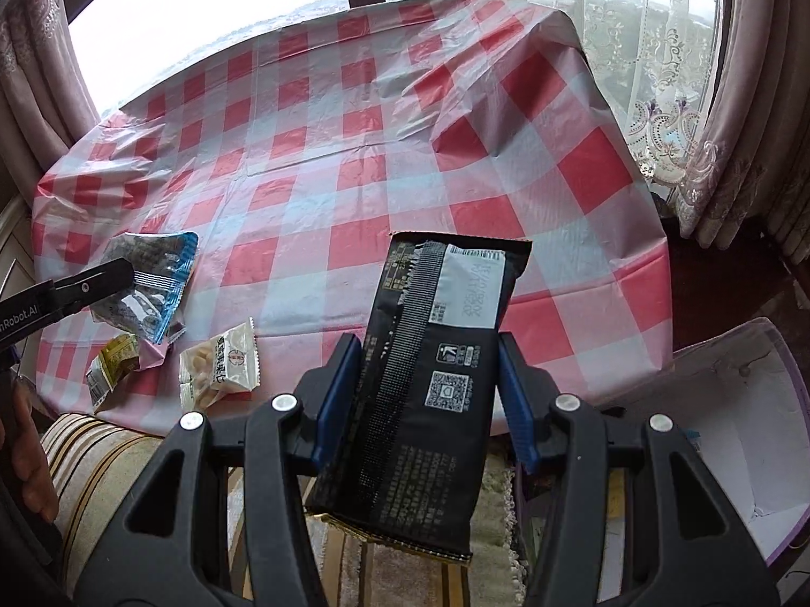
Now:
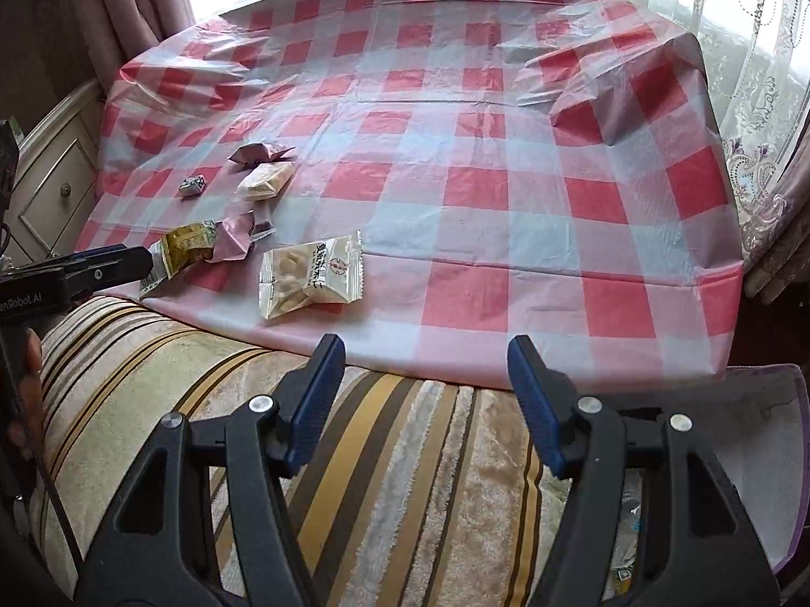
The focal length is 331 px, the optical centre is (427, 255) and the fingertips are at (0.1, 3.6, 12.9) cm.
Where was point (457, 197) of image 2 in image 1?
[341, 257]
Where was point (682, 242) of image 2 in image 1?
[591, 238]
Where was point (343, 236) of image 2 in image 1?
[239, 325]
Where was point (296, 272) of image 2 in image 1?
[206, 368]
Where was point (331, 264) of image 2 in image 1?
[230, 356]
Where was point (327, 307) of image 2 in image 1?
[238, 396]
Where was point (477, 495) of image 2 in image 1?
[387, 561]
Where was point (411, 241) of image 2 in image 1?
[301, 316]
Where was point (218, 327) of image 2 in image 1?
[158, 430]
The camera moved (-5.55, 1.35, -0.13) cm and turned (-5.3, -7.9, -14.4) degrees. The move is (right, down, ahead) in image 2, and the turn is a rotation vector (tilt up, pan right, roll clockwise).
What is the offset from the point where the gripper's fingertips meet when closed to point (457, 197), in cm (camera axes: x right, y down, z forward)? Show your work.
Match in image 1: (341, 257)
Lens distortion: small
Without the rotation = (341, 257) rotated by (5.3, 7.9, 14.4) degrees = (393, 211)
Disparity in x = 393 - 457 = -64 px
Pixels from centre = 393 - 427 = -34 px
Depth = (focal length * move right - pixels from centre * move ahead) / disparity = (331 * (-5.55) - (-34) * (-0.13)) / (-64) = (-1837.05 - 4.42) / (-64) = -1841.47 / (-64) = 28.8 cm
Right of the camera: about 2.6 cm
Down from the camera: about -5.2 cm
Offset = (right, down, depth) - fingertips = (2.6, -5.2, 28.8) - (0.1, 3.6, 12.9) = (2.5, -8.8, 15.9) cm
If I closed now, would that point be between the fingertips? no
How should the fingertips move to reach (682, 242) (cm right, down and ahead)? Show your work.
Match in image 1: (591, 238)
Lens distortion: too large to triangulate
Depth by eye: about 22.7 cm
Right of the camera: about 22.5 cm
Down from the camera: about -1.2 cm
Offset = (right, down, depth) - fingertips = (22.5, -1.2, 22.7) - (0.1, 3.6, 12.9) = (22.4, -4.8, 9.8) cm
If I closed now, would that point be between the fingertips? no
